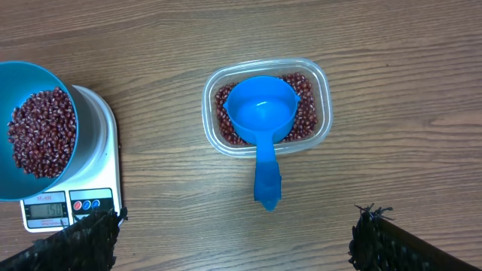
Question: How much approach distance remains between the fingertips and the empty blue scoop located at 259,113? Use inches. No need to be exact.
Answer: 10in

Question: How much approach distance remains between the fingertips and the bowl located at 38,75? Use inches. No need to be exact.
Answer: 10in

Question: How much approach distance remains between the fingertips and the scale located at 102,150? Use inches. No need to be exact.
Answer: 9in

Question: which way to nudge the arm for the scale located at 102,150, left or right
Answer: left

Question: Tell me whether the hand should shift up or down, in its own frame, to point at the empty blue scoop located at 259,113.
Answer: down

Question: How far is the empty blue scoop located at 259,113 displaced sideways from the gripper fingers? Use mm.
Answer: right 26mm

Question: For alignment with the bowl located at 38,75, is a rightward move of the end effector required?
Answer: no

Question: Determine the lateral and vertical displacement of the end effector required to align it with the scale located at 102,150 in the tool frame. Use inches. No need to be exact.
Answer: left 8in, down 4in

